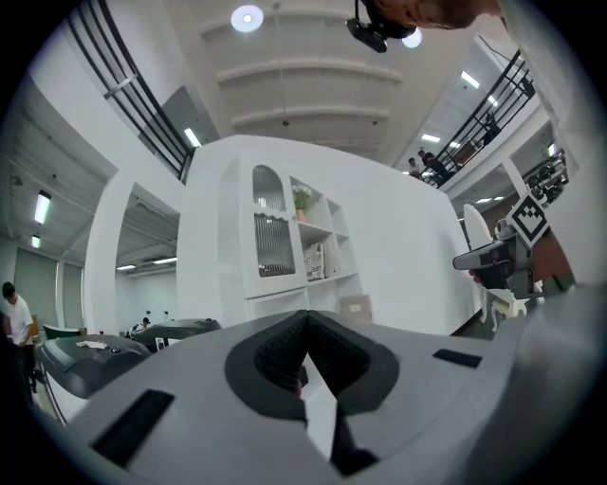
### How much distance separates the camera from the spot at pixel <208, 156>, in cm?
That's 185.2 cm.

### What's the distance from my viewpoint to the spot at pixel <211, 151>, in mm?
The spot at pixel <211, 151> sits about 1895 mm away.

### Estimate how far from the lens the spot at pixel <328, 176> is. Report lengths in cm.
166.1 cm.

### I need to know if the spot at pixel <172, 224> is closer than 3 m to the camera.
Yes

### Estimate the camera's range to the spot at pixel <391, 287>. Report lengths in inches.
Looks like 49.1 in.

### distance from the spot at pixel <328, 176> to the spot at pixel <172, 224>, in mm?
About 2513 mm, straight-line.

